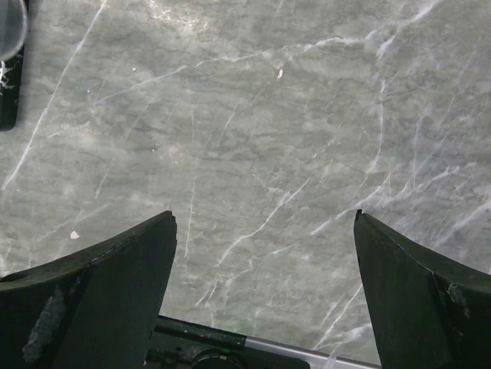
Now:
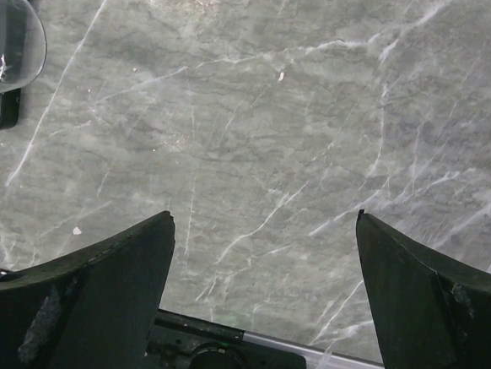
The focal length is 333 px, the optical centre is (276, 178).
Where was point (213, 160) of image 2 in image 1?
[213, 159]
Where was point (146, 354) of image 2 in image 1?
[145, 362]
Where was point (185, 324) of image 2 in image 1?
[185, 331]
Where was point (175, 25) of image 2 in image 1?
[175, 25]
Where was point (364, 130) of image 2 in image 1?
[363, 126]
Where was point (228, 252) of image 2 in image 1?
[228, 253]
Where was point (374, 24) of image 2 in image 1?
[371, 20]
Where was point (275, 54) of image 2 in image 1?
[274, 52]
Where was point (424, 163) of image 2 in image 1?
[424, 158]
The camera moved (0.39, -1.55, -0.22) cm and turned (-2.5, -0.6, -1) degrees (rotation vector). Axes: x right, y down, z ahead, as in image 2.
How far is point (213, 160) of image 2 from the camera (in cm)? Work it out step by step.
Same point in image 1: (213, 159)
Lens distortion: small
With the camera's turn undone = (213, 159) rotated by (2.5, 0.6, 1) degrees = (217, 143)
Shift in y = 143 - 160 = -17 px
Pixels from centre = 143 - 178 = -35 px
Depth = (focal length · move down - pixels from centre · move ahead) / shift = (333 · (-1.55) - (-35) · (-0.22)) / (-17) = (-516.15 - 7.7) / (-17) = -523.85 / (-17) = 30.8 cm
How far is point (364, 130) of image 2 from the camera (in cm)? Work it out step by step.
Same point in image 1: (363, 126)
Lens distortion: small
With the camera's turn undone = (363, 126) rotated by (2.5, 0.6, 1) degrees = (368, 112)
Shift in y = 112 - 130 = -18 px
Pixels from centre = 112 - 178 = -66 px
Depth = (focal length · move down - pixels from centre · move ahead) / shift = (333 · (-1.55) - (-66) · (-0.22)) / (-18) = (-516.15 - 14.52) / (-18) = -530.67 / (-18) = 29.5 cm
